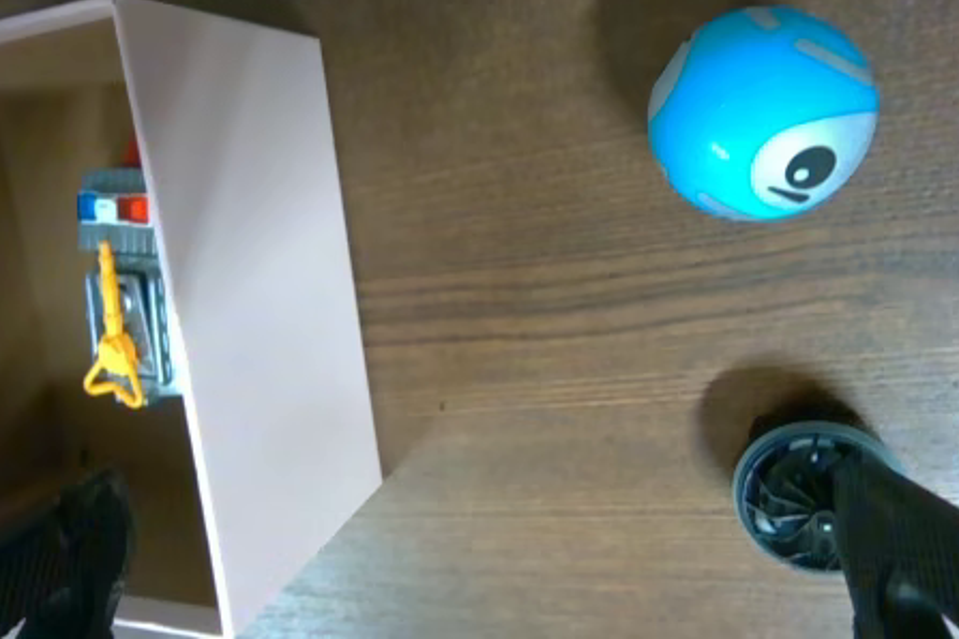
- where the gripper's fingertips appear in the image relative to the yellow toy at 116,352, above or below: below
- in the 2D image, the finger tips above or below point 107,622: above
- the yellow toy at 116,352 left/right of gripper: left
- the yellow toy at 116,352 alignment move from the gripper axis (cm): left 11.7; down 5.6
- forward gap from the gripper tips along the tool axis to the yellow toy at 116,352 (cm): 12.4
